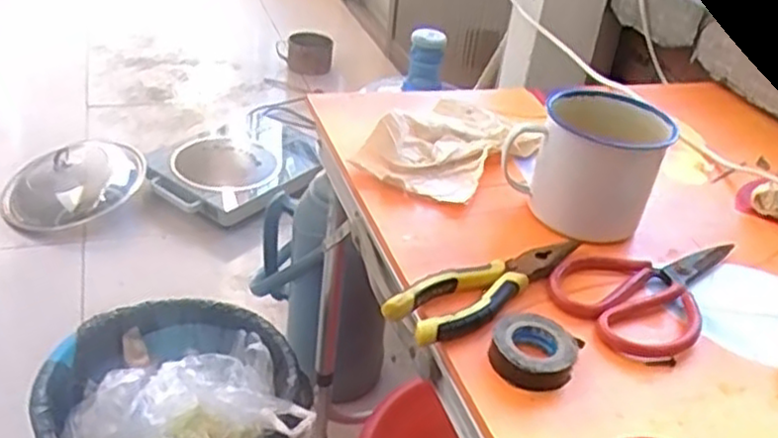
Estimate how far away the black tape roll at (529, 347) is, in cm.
47.5
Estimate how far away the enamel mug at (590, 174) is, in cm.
61.6
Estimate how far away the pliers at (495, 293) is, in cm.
52.7
